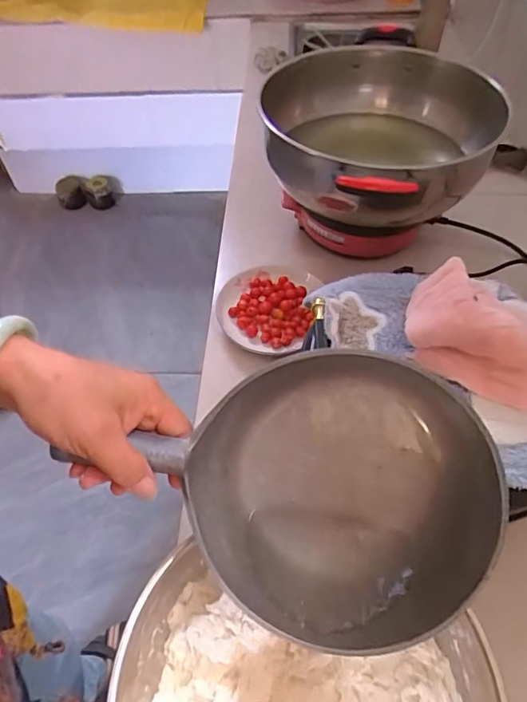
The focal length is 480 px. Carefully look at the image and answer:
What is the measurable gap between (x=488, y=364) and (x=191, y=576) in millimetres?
356

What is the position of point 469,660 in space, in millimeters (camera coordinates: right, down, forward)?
(176, 266, 409)

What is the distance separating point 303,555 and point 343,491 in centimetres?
6.0

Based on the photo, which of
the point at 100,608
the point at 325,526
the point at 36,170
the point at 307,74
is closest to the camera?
the point at 325,526

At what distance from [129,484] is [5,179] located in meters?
2.107

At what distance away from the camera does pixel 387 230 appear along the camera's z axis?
0.709 meters

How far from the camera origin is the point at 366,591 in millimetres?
359

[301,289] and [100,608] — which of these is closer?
[301,289]

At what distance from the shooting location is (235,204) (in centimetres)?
82.5

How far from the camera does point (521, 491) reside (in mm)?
425

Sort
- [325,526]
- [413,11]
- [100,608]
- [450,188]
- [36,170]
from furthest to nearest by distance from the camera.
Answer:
[36,170]
[413,11]
[100,608]
[450,188]
[325,526]

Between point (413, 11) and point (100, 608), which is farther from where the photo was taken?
point (413, 11)

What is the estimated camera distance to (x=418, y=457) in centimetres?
37.1

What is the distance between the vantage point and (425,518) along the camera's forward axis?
36.5 cm

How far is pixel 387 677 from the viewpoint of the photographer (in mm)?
450

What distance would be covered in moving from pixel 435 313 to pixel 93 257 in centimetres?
162.8

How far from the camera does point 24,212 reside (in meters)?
1.937

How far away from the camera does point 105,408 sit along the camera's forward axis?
0.302 meters

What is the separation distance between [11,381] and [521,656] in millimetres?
563

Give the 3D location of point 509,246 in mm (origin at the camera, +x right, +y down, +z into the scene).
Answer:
(423, -180, 819)

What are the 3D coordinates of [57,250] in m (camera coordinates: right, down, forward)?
(-0.821, -0.398, 1.896)

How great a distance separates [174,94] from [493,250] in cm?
118.4
